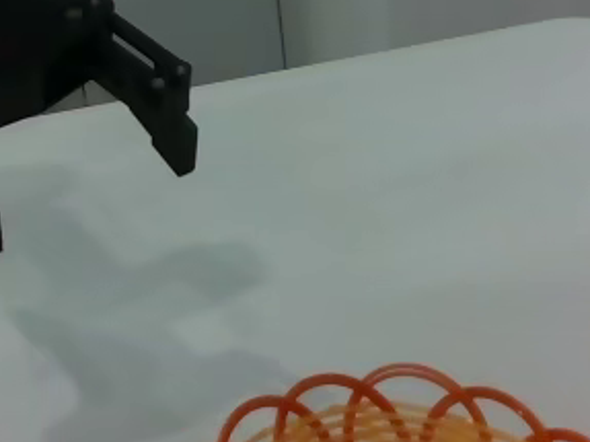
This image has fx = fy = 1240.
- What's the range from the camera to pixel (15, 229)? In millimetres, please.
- approx. 640 mm
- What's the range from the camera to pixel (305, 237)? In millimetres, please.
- approx. 615 mm
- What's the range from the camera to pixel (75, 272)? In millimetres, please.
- approx. 594 mm
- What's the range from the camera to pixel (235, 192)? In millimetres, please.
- approx. 666 mm
